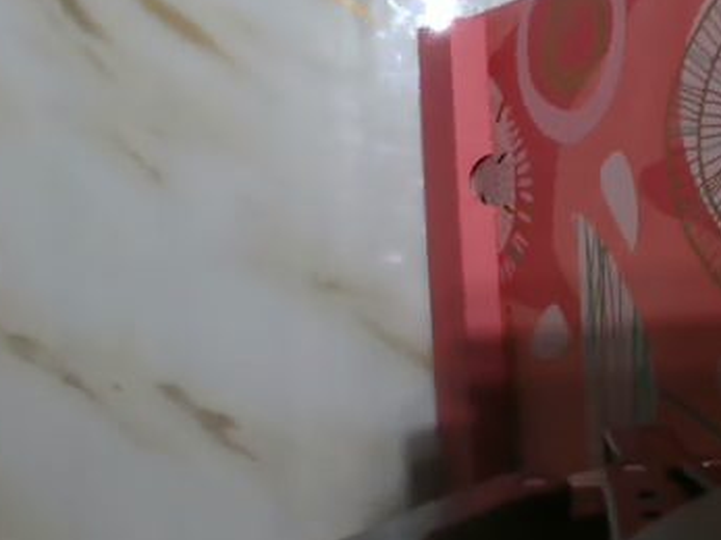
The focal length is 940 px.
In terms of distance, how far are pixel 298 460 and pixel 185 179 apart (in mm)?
136

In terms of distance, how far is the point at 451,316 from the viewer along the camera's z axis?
41.1cm

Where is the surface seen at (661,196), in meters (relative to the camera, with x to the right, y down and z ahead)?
(0.094, -0.023, 0.285)

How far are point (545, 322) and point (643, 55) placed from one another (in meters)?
0.119

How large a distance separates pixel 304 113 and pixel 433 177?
64mm

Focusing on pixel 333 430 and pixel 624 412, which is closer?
pixel 624 412

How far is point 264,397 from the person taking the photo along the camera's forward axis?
17.23 inches

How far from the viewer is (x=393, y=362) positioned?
43.0 centimetres

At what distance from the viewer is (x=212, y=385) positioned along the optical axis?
1.441 feet

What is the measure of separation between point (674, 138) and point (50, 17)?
28.4cm

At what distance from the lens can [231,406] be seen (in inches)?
17.30

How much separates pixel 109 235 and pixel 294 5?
131 mm

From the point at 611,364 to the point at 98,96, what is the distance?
254mm

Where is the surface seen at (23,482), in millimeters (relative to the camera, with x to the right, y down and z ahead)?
(-149, 95, 451)

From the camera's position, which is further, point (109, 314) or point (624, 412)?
point (109, 314)

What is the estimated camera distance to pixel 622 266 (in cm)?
30.9

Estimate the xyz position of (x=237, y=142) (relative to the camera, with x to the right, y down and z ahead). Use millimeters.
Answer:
(-54, -57, 426)

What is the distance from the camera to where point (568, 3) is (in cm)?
32.5

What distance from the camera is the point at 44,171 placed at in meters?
0.436

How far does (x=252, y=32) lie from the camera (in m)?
0.420

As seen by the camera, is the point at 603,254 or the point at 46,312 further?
the point at 46,312
